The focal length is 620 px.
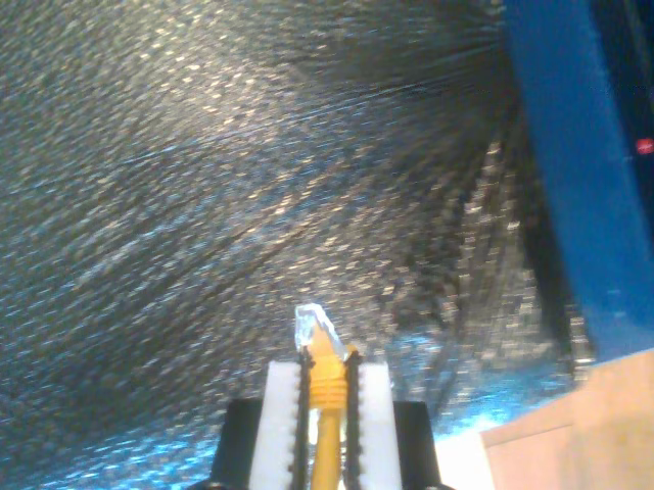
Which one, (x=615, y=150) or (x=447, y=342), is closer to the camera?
(x=447, y=342)

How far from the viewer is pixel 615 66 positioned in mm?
449

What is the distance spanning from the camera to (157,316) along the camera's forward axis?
369 mm

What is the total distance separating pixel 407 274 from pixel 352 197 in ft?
0.20

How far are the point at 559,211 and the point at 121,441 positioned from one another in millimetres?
328

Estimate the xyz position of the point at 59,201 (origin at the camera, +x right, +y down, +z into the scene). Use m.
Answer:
(-0.159, -0.024, 0.364)

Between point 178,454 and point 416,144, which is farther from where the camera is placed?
point 416,144

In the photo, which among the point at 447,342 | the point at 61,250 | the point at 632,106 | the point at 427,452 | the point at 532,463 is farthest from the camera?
the point at 532,463

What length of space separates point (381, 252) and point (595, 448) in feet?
3.16

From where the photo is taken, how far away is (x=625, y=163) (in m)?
0.46

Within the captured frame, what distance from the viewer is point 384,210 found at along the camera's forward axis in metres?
0.39

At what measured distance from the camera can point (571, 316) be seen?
1.345 ft

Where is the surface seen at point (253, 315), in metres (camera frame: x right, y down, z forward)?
(-0.049, 0.045, 0.376)

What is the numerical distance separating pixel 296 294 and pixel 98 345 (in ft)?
0.39

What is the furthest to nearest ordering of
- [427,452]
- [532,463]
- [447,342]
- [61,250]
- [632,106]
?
[532,463]
[632,106]
[447,342]
[61,250]
[427,452]

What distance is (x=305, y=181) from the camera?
387mm

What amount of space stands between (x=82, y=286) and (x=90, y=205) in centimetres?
4.7

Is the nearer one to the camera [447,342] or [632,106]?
[447,342]

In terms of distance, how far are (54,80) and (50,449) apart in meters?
0.21

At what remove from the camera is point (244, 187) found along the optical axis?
1.248 feet

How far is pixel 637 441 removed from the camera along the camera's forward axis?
1.16 m

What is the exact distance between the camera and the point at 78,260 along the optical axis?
14.32 inches

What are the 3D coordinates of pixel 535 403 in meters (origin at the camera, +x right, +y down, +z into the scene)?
(0.130, 0.104, 0.405)
